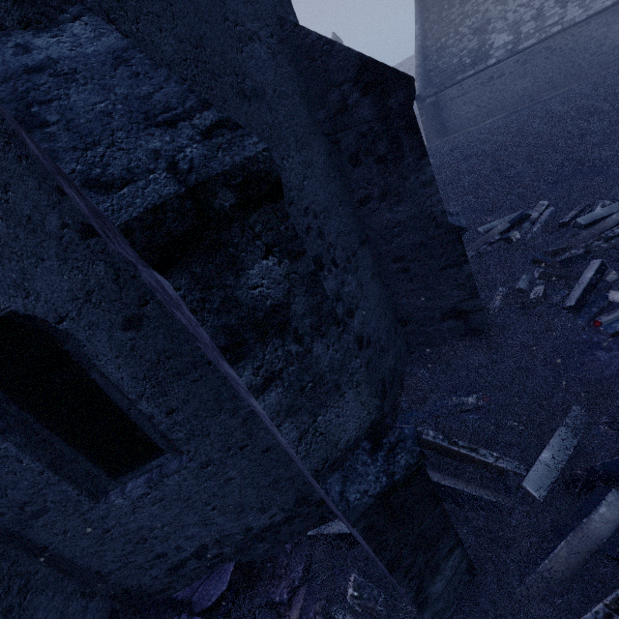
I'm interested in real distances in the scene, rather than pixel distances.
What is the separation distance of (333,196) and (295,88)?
46.6 inches

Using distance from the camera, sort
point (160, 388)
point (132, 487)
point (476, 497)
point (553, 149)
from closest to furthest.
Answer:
point (160, 388), point (132, 487), point (476, 497), point (553, 149)

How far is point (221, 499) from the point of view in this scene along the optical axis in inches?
125

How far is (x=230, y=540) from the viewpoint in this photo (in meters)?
3.45

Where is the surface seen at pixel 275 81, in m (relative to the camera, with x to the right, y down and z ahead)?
(-0.34, -2.26, 3.07)

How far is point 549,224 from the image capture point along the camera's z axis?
6379 mm

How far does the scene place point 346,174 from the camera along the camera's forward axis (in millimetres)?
3949

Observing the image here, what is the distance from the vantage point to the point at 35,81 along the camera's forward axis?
1397 mm

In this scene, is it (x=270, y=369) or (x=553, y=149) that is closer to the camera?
(x=270, y=369)

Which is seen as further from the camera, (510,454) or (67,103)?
(510,454)

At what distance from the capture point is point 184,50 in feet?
7.36

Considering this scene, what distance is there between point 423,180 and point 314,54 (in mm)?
1844

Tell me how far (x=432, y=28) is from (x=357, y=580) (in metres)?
29.7

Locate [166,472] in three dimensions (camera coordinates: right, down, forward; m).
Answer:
(-1.33, 1.52, 2.89)

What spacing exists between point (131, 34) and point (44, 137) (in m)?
1.24

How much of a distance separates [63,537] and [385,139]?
5388 mm

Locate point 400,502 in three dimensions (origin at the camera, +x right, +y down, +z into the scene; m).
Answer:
(0.61, 1.28, 2.06)

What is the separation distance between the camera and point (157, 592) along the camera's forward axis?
359cm

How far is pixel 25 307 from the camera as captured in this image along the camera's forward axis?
6.86 ft

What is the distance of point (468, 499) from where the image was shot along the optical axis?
3201 mm

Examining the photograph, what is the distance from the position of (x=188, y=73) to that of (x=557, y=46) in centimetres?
2447

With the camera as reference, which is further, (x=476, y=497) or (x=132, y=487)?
(x=476, y=497)

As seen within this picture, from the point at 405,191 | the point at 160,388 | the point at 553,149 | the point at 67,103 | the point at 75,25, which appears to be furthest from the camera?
the point at 553,149
